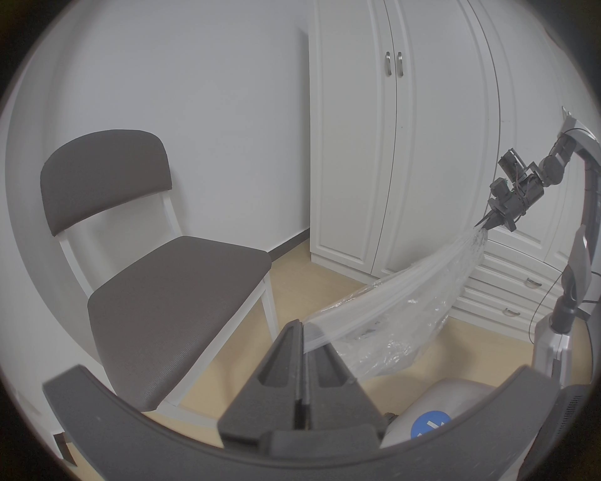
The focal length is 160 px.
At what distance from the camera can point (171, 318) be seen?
7.92 inches

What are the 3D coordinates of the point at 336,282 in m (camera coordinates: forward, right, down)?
(0.903, 0.209, 0.241)

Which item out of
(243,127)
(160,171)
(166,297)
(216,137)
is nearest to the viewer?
(166,297)

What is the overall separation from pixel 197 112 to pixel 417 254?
108.7cm

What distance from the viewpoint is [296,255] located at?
1171 millimetres

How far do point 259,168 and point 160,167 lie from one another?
50.1 centimetres

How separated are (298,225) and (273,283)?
1.627ft

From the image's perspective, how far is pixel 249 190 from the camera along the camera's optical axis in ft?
2.58

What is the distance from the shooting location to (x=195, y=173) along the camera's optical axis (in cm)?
54.9

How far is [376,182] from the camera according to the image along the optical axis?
0.62 metres

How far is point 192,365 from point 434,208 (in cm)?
81.1

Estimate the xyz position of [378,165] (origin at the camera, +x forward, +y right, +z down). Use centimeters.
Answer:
(58.7, 32.2, -30.6)

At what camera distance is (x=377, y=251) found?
744 mm

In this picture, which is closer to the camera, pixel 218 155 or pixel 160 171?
pixel 160 171

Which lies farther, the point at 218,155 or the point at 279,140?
the point at 279,140

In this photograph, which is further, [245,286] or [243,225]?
[243,225]

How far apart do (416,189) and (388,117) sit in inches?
11.79

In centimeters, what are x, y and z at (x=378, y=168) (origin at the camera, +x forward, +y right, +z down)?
(59.5, 32.1, -29.5)

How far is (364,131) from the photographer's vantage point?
0.56 metres

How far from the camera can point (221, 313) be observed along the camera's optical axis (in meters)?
0.23

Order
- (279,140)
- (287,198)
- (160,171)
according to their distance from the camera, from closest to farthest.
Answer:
(160,171) < (279,140) < (287,198)

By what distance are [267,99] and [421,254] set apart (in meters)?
1.06

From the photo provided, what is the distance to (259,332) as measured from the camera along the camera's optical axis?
627 millimetres
